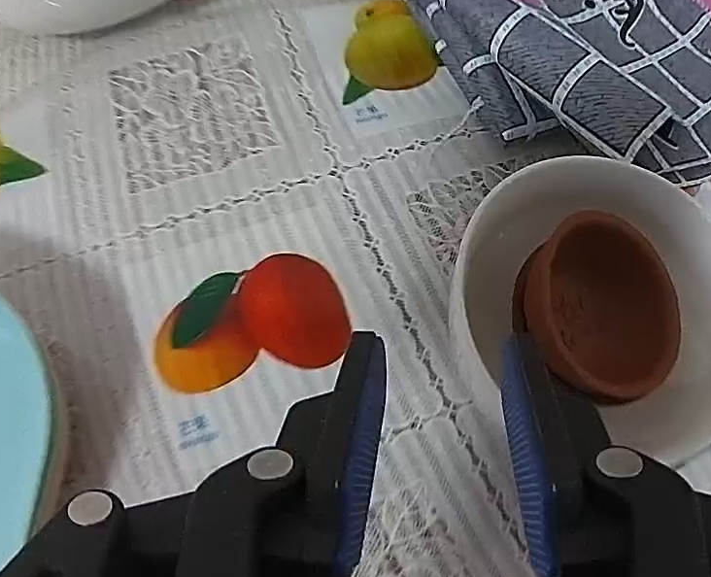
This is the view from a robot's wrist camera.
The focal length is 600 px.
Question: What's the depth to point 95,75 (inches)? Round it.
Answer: From the lens, point 95,75 is about 11 in away.

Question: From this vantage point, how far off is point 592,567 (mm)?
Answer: From the lens, point 592,567 is about 67 mm away.

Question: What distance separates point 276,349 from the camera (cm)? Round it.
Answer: Seen from the camera, point 276,349 lies at a depth of 24 cm.

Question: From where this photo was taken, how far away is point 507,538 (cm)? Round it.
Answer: Point 507,538 appears at a camera distance of 22 cm.

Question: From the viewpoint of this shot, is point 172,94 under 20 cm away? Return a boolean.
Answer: False

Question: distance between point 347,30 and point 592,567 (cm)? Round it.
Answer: The distance of point 347,30 from point 592,567 is about 30 cm.

